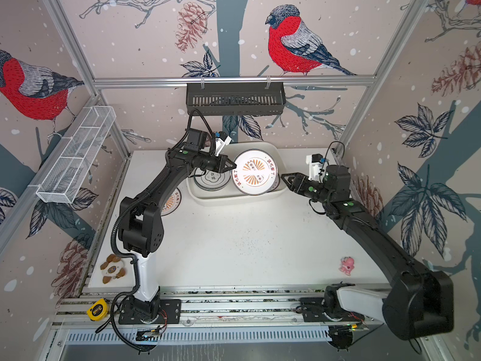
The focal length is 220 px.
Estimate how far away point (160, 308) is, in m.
0.751
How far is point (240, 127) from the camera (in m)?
1.173
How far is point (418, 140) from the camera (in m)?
0.737
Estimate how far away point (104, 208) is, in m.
1.073
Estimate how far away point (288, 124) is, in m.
1.150
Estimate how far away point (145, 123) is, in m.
1.147
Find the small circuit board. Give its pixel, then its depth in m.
(148, 336), 0.728 m
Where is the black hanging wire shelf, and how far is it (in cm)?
(220, 98), 108.0 cm
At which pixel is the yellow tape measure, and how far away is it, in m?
(98, 311), 0.736 m
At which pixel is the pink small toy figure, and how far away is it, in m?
(347, 263), 0.833 m
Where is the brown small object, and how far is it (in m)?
(112, 268), 0.816 m
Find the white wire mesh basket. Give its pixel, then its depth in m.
(61, 183), 0.716 m
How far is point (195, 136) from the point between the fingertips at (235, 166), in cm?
22.0
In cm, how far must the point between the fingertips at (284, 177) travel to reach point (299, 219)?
26.4
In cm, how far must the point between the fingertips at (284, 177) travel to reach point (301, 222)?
27.1
